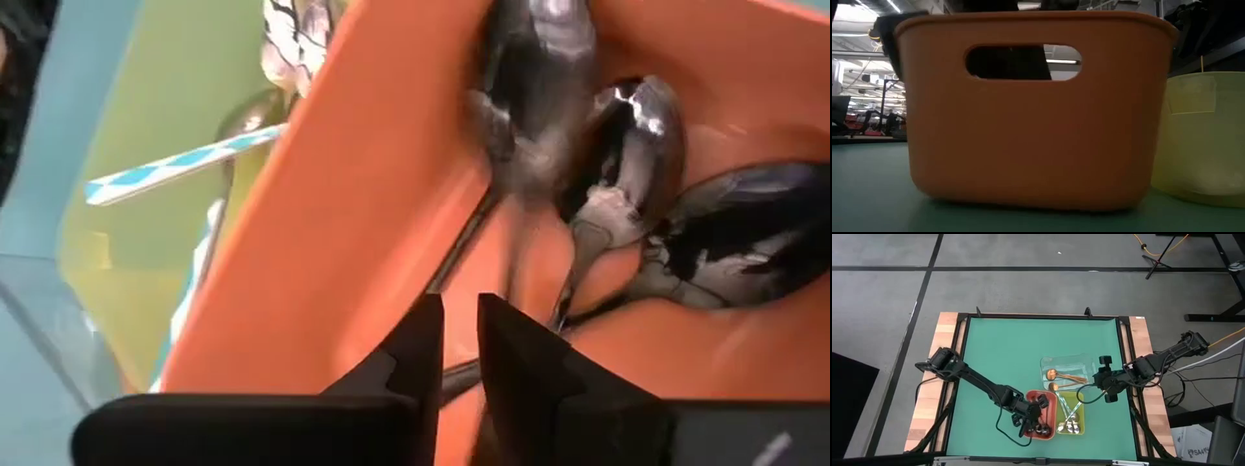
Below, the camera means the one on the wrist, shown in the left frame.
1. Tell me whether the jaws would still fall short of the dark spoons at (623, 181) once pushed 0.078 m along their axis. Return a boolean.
false
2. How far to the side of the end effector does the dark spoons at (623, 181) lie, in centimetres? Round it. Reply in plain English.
The off-center distance of the dark spoons at (623, 181) from the gripper centerline is 5 cm to the right.
